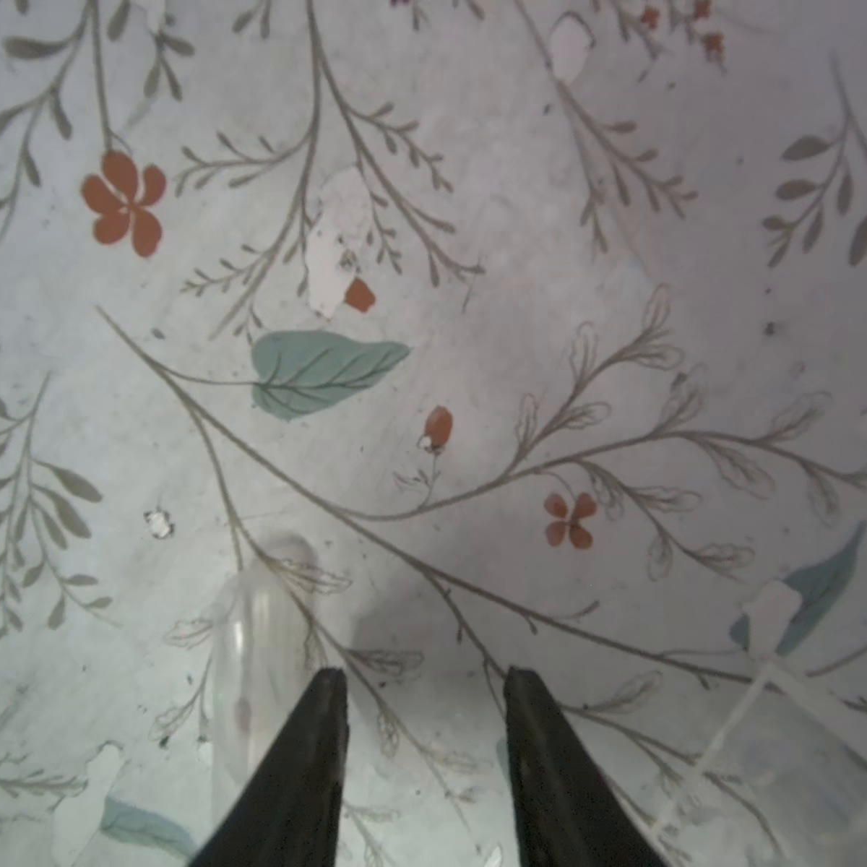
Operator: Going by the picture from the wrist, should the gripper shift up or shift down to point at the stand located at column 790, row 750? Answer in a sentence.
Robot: It's down.
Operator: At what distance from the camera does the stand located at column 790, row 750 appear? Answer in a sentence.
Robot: Its depth is about 10.4 centimetres.
